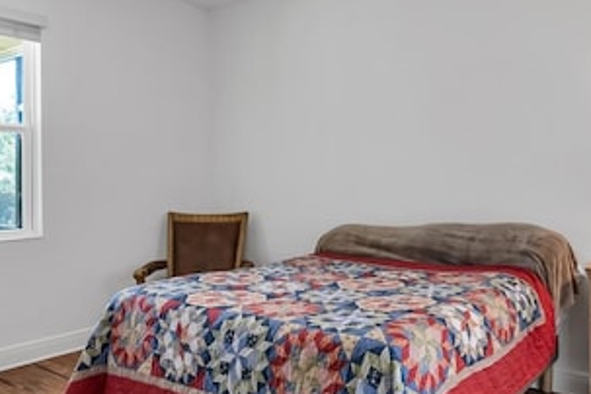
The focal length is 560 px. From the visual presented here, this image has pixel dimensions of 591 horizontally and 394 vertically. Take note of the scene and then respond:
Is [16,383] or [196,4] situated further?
[196,4]

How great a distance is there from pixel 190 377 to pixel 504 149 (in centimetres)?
220

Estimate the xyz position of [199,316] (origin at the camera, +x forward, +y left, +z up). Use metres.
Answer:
(2.18, 0.35, -0.45)

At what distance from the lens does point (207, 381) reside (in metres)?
2.10

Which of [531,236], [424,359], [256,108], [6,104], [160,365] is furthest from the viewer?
[256,108]

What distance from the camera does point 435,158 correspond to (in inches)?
140

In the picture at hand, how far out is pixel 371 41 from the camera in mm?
3837

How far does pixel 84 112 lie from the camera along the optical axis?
13.3 feet

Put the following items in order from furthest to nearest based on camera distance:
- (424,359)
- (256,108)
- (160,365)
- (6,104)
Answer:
(256,108)
(6,104)
(160,365)
(424,359)

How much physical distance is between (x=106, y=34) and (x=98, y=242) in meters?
1.51

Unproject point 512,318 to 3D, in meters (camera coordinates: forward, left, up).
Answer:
(2.37, -0.94, -0.52)

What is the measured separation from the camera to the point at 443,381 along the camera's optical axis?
6.11 feet

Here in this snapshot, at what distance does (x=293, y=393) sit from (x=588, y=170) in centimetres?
210

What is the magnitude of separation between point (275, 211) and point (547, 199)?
2.08 metres

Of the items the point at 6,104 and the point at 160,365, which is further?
the point at 6,104

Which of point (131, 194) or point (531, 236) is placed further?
point (131, 194)

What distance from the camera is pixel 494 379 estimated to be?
86.0 inches

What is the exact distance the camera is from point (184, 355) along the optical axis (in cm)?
217

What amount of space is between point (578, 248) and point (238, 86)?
9.49 ft

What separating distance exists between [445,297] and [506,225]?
100cm

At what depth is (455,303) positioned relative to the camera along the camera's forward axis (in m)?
2.20

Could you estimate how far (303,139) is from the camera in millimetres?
4259

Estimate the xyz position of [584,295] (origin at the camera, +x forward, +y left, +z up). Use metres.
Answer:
(2.99, -1.59, -0.54)
